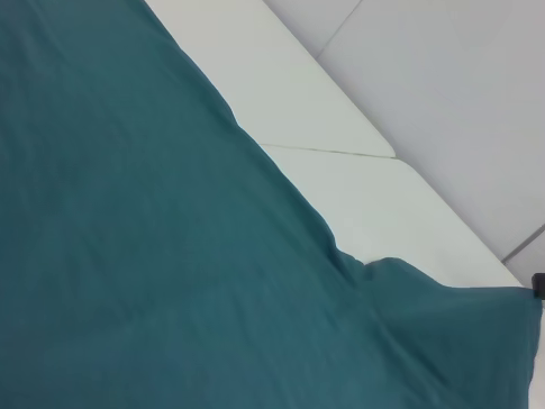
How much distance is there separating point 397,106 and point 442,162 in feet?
0.31

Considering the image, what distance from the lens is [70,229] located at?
38.2cm

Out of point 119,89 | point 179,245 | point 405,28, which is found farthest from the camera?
point 405,28

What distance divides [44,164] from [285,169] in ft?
0.89

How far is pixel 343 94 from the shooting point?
0.93 metres

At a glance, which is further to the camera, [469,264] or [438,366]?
[469,264]

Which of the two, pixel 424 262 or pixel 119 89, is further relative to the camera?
pixel 424 262

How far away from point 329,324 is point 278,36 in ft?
1.78

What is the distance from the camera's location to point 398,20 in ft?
2.88

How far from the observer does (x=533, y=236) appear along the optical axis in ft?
2.63

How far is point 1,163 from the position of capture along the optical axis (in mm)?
386

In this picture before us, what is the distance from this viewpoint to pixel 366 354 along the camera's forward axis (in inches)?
19.04

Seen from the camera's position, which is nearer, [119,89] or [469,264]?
[119,89]

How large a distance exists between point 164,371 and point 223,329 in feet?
0.20

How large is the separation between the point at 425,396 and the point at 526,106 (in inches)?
17.03

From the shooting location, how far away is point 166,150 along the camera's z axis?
51.7 centimetres

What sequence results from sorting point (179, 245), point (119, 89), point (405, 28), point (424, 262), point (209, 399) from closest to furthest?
point (209, 399) < point (179, 245) < point (119, 89) < point (424, 262) < point (405, 28)

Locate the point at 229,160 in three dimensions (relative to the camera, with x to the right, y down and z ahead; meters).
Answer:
(-0.036, -0.037, 0.572)

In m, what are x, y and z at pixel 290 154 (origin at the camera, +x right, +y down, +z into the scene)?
(0.017, -0.049, 0.664)

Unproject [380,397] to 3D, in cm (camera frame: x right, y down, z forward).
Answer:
(7.1, 12.7, 45.5)

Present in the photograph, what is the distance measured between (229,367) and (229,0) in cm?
63.4

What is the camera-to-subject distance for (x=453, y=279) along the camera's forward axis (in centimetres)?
69.2

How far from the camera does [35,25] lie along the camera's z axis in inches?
20.75
